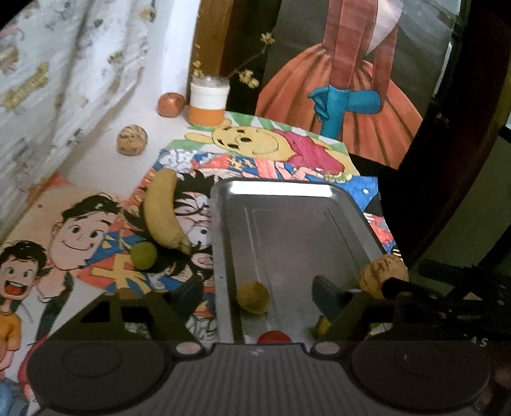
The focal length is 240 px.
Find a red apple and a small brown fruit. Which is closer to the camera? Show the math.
Red apple: at (171, 105), depth ≈ 46.7 cm
Small brown fruit: at (253, 297), depth ≈ 18.6 cm
Compare the depths: 18.6 < 46.7
Closer to the camera: small brown fruit
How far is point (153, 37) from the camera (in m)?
0.361
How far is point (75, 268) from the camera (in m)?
0.178
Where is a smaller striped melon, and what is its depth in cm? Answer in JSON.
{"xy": [132, 140], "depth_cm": 31.9}
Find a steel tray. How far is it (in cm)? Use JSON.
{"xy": [287, 230], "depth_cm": 28.2}
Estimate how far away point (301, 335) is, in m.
0.187
